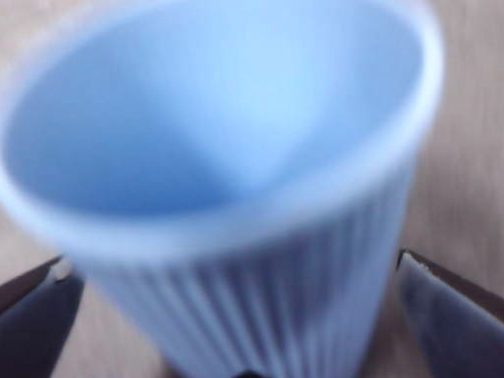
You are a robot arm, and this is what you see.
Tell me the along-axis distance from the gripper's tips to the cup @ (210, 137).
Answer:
0.7 cm in the pointing direction.
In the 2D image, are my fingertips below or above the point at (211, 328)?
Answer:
In the 2D image, the fingertips are above the point at (211, 328).
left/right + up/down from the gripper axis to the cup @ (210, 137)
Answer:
Go 0.9 cm to the left and 3.6 cm up.
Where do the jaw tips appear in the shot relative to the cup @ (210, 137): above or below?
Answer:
In the shot, the jaw tips are below the cup @ (210, 137).
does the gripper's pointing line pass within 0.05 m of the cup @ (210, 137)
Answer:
Yes.
